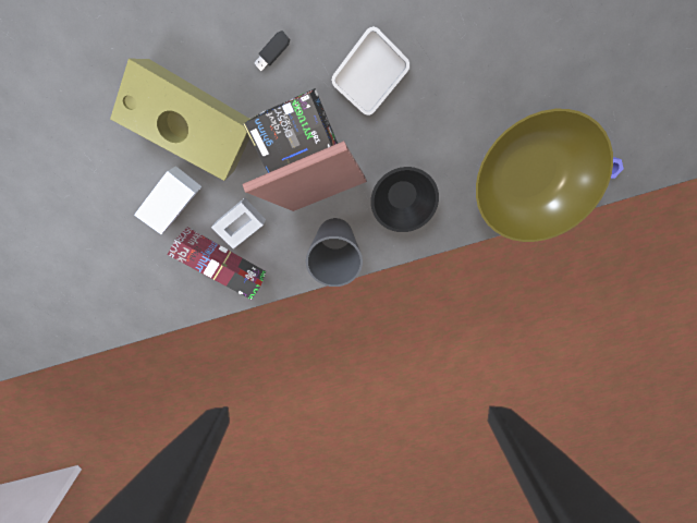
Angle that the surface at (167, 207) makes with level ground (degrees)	0
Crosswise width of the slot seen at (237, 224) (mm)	15
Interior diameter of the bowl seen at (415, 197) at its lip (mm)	86
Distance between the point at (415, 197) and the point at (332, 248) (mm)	146
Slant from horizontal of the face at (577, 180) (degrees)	44
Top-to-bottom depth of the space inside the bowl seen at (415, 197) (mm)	26
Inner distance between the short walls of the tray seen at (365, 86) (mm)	73
